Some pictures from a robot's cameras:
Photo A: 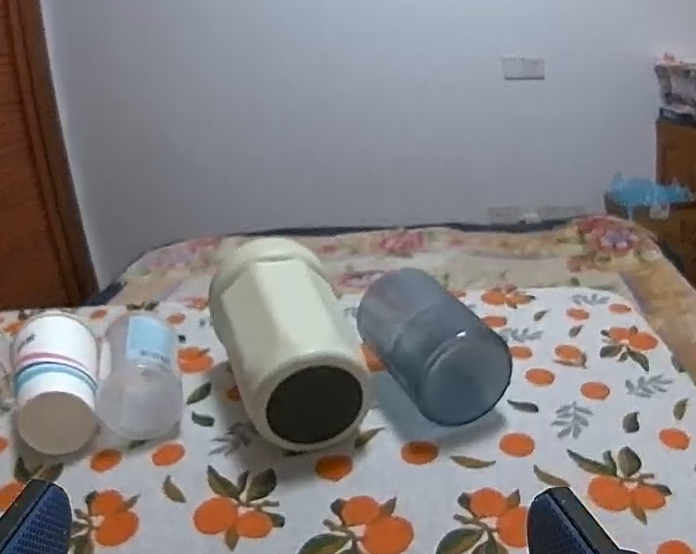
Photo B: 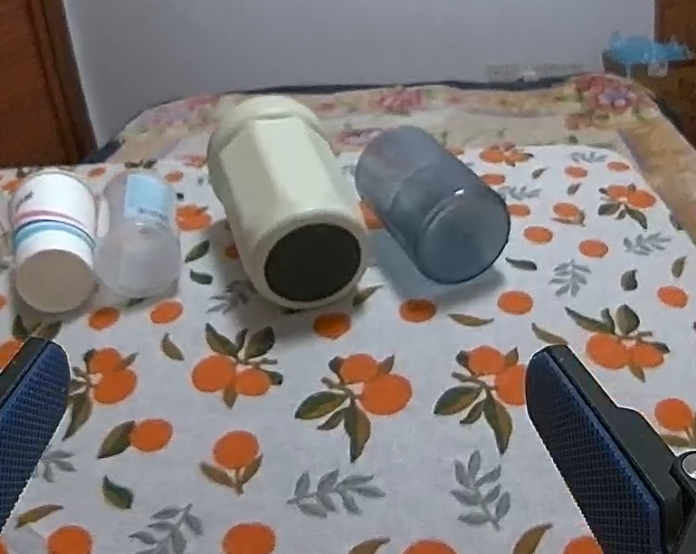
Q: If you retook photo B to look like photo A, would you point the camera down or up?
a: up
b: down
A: a
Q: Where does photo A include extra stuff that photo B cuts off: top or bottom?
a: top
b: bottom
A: a
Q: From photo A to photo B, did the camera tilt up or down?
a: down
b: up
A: a
